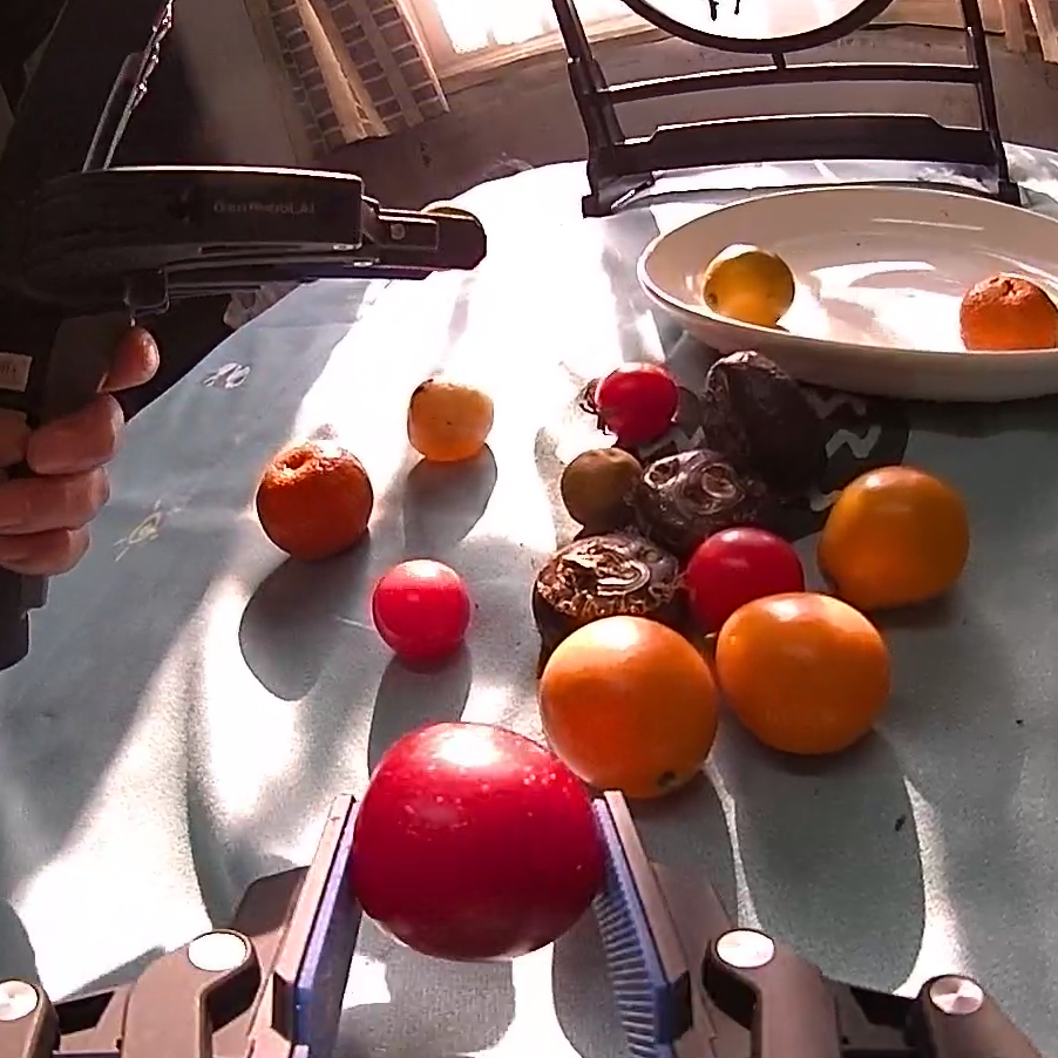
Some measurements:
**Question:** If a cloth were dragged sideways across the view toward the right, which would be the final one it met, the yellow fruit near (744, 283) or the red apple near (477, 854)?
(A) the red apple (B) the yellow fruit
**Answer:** (B) the yellow fruit

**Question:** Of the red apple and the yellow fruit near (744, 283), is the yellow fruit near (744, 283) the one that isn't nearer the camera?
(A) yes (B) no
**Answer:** (A) yes

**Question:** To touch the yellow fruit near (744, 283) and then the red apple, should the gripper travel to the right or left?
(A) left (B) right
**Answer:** (A) left

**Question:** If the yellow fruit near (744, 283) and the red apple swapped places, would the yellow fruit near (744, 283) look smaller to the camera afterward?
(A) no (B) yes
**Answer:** (A) no

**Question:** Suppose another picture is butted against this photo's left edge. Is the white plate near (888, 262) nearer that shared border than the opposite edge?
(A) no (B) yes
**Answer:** (A) no

